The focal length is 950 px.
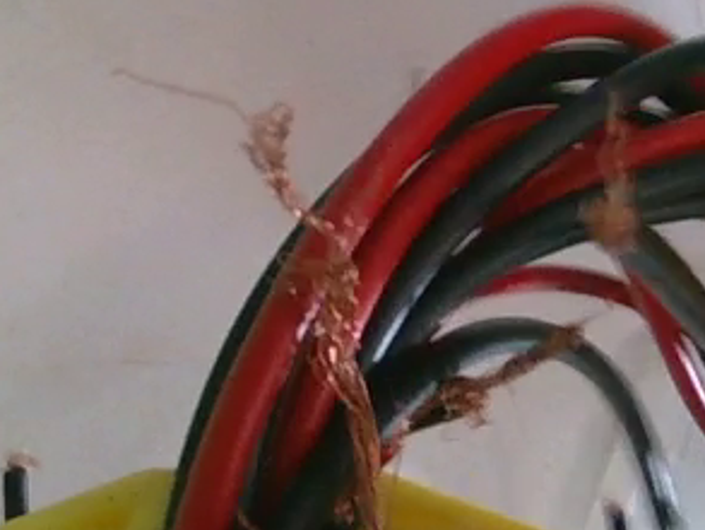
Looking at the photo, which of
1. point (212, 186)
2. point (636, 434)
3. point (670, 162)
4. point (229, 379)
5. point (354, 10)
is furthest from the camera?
point (636, 434)

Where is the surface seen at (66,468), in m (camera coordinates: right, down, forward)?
(-0.060, 0.043, 0.198)

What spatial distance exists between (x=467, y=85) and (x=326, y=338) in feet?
0.090

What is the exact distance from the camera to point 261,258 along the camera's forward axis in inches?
9.02

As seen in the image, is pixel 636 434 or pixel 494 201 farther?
pixel 636 434

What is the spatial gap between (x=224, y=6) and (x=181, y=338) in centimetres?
8.3

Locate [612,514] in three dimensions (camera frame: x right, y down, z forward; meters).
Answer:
(0.069, 0.066, 0.273)

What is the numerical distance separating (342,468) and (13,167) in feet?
0.486

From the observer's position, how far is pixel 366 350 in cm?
7.9

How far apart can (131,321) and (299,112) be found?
70 mm

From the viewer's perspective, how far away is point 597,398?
0.920 ft

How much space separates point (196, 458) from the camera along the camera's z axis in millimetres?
69

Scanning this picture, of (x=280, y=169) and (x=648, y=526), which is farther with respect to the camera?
(x=648, y=526)

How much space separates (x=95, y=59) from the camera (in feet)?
0.694

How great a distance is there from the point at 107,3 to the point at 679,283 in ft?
0.519

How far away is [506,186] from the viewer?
0.280ft

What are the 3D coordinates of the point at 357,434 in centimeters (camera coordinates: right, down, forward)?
(0.0, 1.3, 7.6)

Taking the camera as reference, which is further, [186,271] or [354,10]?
[354,10]

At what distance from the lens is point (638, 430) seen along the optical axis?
0.922 ft

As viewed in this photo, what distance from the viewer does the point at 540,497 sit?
265 mm

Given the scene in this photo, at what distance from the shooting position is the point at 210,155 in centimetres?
22.5

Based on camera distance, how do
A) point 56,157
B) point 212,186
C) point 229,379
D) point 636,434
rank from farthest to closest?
point 636,434, point 212,186, point 56,157, point 229,379

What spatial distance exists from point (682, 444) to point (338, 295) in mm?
245
